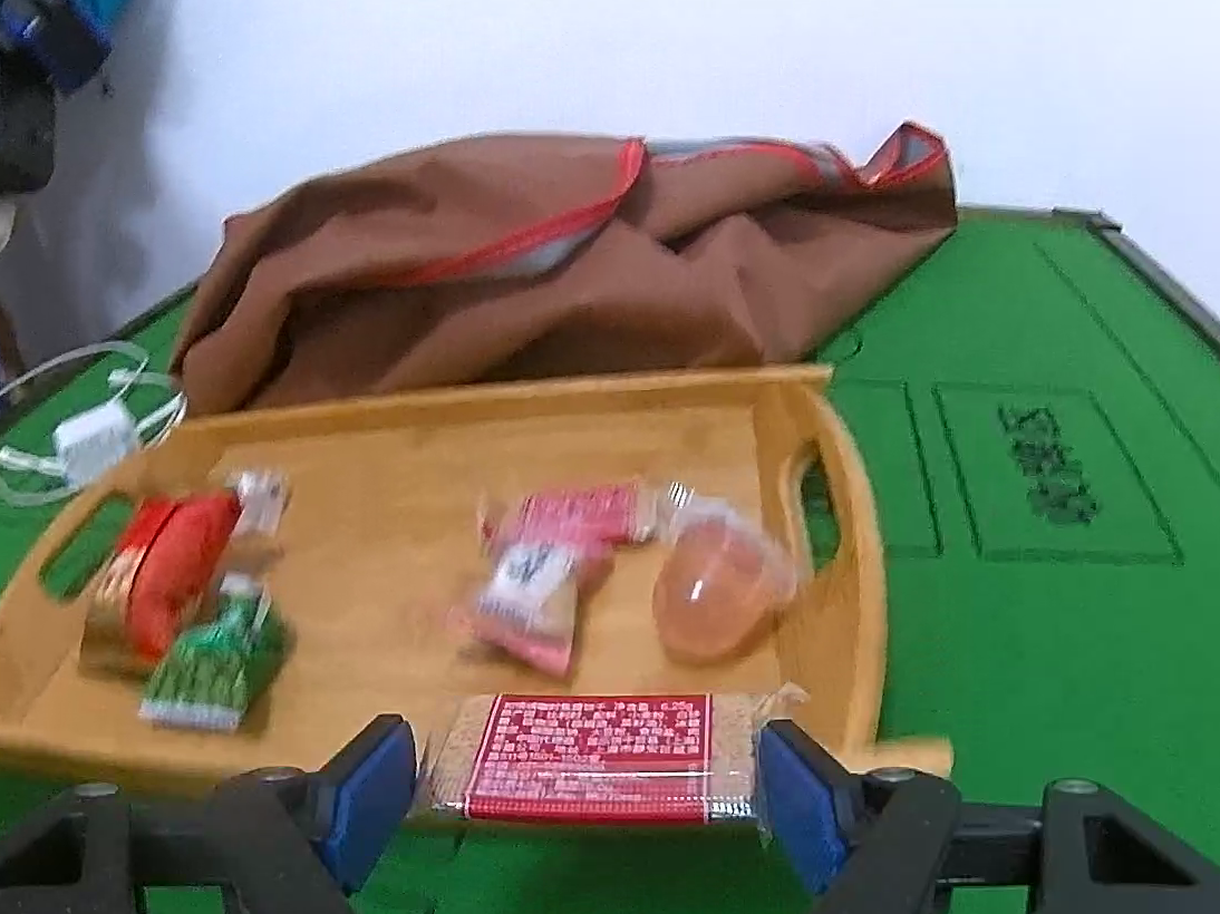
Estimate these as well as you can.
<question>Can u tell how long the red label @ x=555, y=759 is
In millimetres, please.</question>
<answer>Roughly 42 mm.</answer>
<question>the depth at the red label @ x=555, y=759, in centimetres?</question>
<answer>Approximately 14.4 cm.</answer>
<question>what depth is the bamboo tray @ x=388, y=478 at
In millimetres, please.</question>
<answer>Its depth is about 397 mm.</answer>
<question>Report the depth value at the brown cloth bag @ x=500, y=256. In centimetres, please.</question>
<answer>39.1 cm, roughly.</answer>
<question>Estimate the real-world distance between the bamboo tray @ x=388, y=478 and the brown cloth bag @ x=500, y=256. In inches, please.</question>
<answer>I'd say 4.8 in.</answer>
